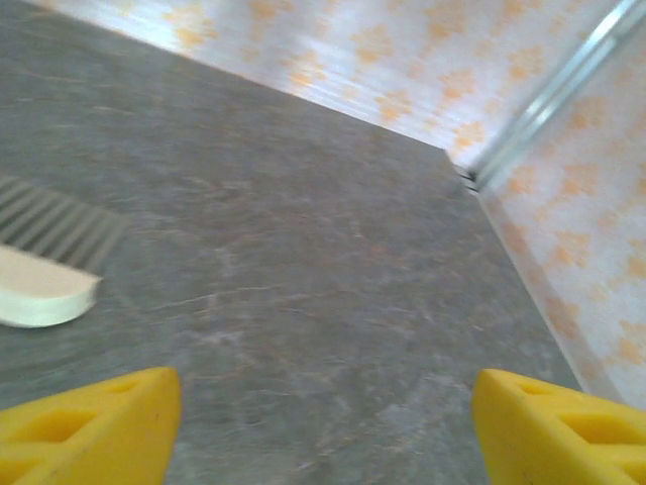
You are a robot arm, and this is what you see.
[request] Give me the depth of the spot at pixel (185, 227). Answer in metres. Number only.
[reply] 0.305
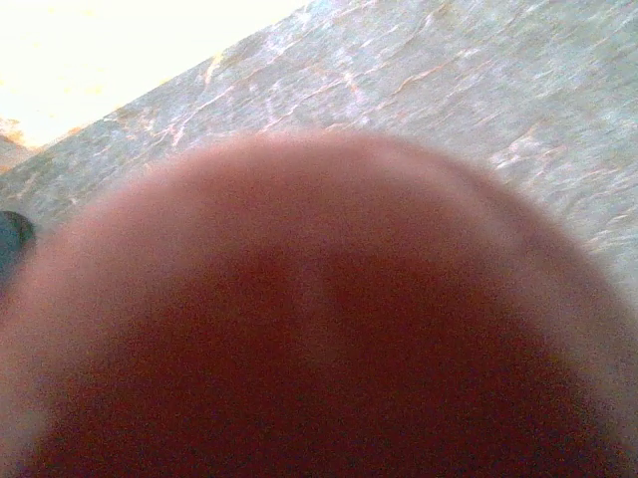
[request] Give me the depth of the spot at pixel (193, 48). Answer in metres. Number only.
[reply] 0.380
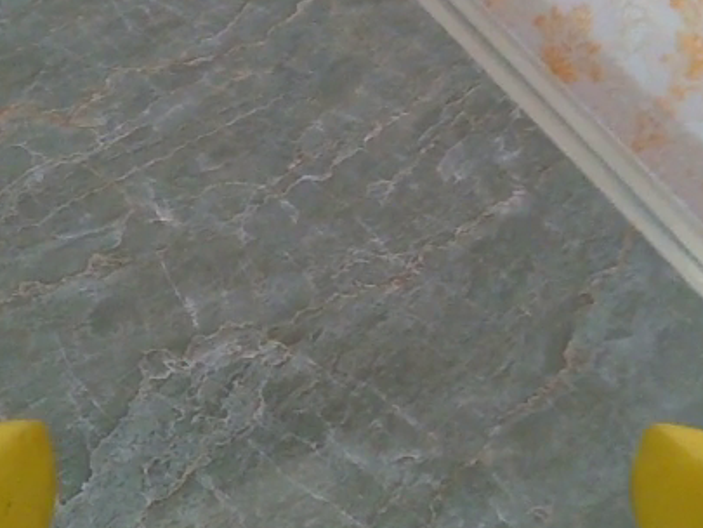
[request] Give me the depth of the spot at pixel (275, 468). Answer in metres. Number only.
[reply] 0.202
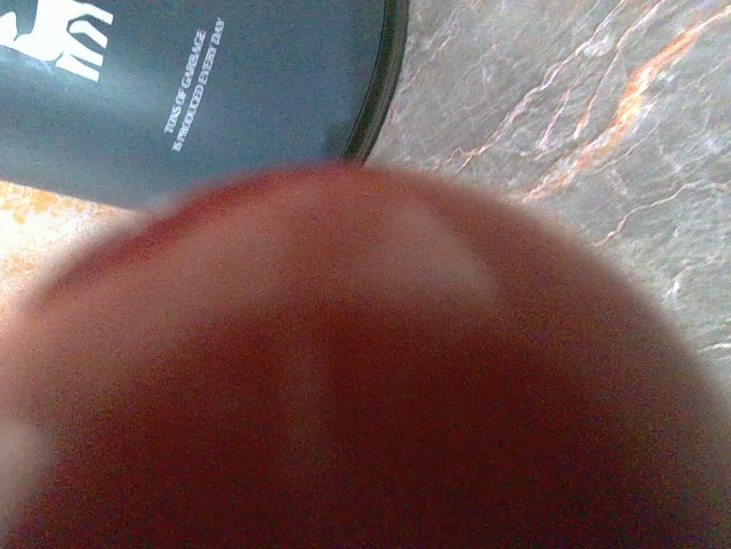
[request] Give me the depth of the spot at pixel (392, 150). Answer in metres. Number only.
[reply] 0.241
